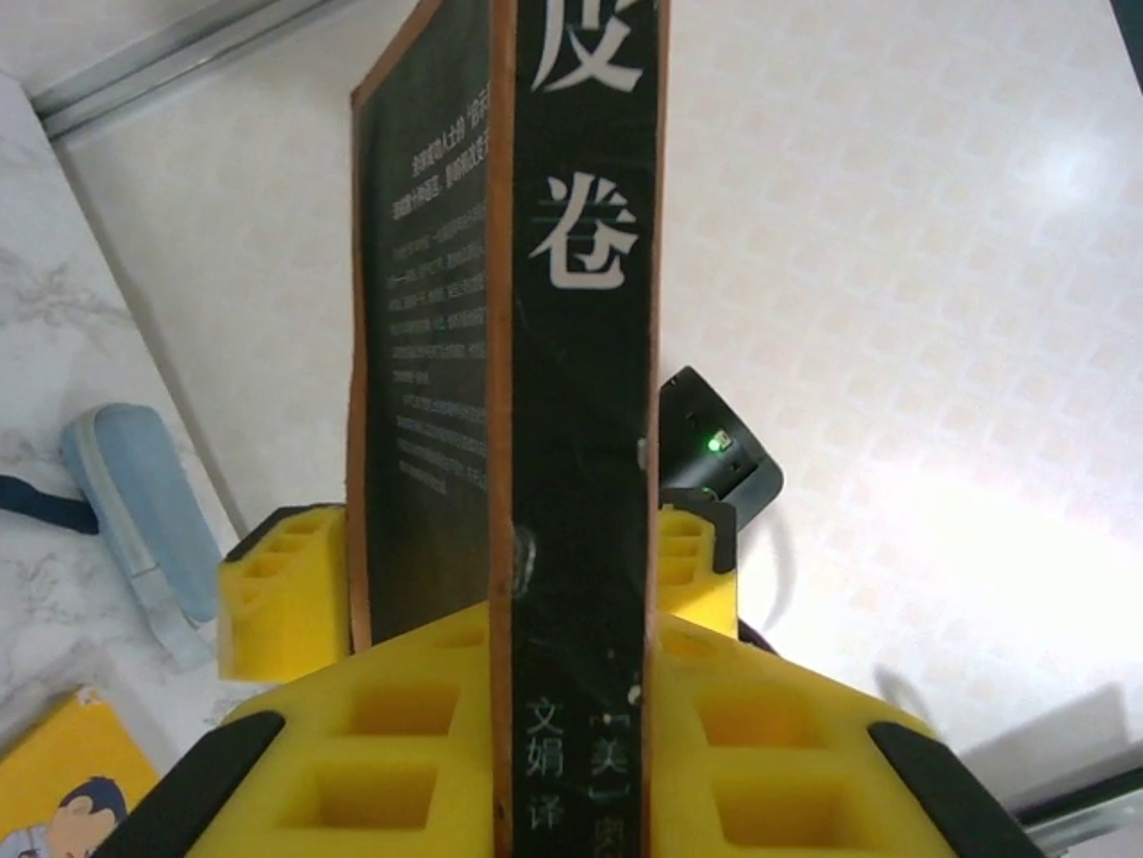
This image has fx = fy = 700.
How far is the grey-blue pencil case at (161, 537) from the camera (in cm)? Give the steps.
Actual span ≈ 17.1 cm
Endpoints: (96, 407), (202, 620)
Span in pixels = √((202 - 96)² + (620 - 407)²) = 238 px
Depth = focal length × actual span / span in pixels = 700 × 17.1 / 238 = 50.3 cm
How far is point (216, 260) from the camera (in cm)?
67.9
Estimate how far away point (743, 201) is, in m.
0.650
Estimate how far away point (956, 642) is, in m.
0.698
